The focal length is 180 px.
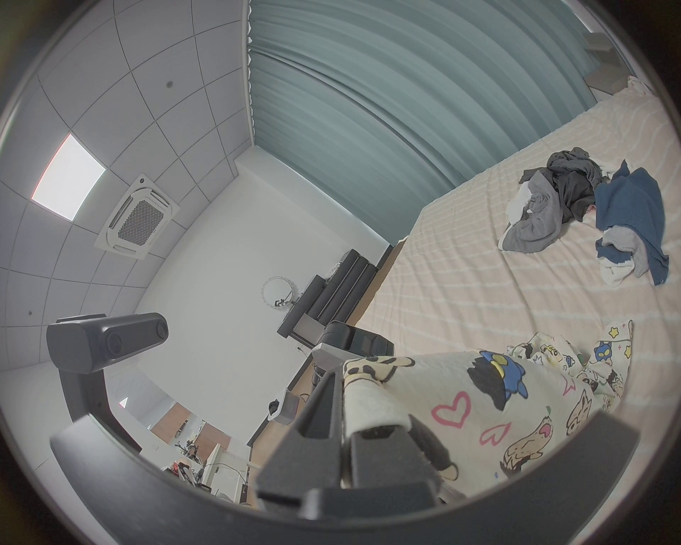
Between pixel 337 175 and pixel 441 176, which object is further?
pixel 337 175

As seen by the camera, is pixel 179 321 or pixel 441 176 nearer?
pixel 441 176

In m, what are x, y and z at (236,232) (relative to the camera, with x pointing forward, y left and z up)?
(2.701, 1.668, 0.641)

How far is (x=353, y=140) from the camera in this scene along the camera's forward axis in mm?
1633

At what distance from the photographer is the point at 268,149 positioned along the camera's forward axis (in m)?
2.493

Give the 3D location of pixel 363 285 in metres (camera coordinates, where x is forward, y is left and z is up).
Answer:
(2.788, -0.357, -0.202)

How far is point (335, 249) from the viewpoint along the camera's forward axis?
120.41 inches

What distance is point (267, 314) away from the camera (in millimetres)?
2673

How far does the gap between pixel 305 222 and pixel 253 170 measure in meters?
1.197

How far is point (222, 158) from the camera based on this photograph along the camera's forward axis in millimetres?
2170

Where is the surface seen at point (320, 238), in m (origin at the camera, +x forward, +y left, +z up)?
(3.023, 0.315, 0.565)

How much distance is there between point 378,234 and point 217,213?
106.23 inches

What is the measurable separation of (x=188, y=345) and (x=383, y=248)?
3.527m

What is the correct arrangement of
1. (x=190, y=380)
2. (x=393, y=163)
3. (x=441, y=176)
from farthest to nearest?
(x=190, y=380), (x=393, y=163), (x=441, y=176)

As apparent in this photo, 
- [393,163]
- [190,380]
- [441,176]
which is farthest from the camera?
[190,380]

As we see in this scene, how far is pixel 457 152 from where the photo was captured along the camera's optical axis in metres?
1.151

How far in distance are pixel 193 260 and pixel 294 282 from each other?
5.579 feet

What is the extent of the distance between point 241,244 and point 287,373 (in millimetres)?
2163

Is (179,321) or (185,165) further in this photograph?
(179,321)

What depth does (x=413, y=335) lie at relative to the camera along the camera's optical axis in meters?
0.693

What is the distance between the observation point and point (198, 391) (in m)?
2.187

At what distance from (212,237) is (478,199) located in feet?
10.951

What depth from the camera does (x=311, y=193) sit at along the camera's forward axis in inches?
106.88
